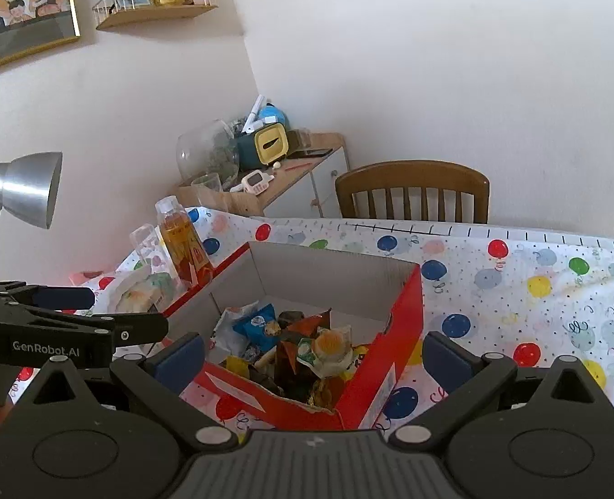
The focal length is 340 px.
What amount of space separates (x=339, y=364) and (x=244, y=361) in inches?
5.24

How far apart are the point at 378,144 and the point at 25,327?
126.8cm

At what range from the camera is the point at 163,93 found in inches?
36.70

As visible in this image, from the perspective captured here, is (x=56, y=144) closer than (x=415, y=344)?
No

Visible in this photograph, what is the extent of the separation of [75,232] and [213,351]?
0.610 metres

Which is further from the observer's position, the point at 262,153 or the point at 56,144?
the point at 262,153

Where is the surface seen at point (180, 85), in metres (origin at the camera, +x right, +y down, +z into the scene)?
(-0.422, -0.546, 0.982)

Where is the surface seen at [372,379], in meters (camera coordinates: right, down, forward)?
(0.060, 0.119, 0.292)

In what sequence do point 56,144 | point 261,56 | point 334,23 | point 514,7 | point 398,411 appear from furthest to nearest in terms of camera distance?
1. point 261,56
2. point 334,23
3. point 514,7
4. point 56,144
5. point 398,411

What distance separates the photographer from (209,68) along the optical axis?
3.549 ft

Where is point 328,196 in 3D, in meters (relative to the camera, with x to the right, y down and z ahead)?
(0.074, -0.186, 1.185)

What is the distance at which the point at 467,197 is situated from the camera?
0.854 metres

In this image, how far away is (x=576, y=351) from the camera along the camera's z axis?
0.302 m

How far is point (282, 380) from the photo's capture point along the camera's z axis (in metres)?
0.373

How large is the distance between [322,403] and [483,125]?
1.074m

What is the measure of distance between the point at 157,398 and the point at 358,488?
47mm

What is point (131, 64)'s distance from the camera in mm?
810

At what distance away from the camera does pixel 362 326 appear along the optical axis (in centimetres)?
45.1

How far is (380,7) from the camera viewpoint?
36.73 inches

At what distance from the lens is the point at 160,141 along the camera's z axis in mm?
944

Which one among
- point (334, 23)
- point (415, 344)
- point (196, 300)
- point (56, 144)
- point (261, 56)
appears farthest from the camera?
point (261, 56)

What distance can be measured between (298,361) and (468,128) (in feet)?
3.436
